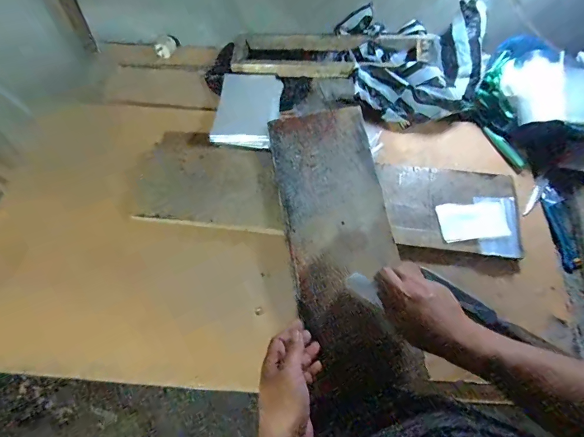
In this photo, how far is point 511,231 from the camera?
59.1cm

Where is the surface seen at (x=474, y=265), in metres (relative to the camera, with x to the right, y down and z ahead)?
(0.314, 0.081, 0.587)

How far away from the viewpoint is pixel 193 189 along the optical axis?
0.659 metres

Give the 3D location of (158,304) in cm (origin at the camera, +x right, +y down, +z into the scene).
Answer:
(-24.5, 15.8, 62.7)

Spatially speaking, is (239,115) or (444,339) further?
(239,115)

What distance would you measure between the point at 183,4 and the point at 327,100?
0.394 m

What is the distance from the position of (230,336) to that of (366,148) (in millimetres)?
433

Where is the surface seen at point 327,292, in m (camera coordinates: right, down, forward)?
(0.056, 0.117, 0.540)

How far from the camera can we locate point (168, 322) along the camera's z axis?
0.626 metres

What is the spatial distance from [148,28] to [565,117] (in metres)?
0.885

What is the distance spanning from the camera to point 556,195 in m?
0.644

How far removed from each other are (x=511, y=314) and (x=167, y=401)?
52.9cm

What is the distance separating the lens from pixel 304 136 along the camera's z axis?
0.633 meters

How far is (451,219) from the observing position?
613mm

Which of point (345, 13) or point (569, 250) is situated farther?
point (345, 13)

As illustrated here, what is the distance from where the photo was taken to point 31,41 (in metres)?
0.918

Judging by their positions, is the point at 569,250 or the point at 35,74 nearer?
the point at 569,250

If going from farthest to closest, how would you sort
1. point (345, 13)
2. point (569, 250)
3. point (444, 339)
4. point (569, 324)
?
point (345, 13) → point (569, 250) → point (569, 324) → point (444, 339)

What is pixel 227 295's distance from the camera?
66.5cm

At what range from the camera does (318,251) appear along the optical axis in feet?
1.855

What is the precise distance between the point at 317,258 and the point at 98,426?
0.370 m

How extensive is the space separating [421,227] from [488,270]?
0.135 m

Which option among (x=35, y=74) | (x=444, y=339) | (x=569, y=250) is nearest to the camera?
(x=444, y=339)
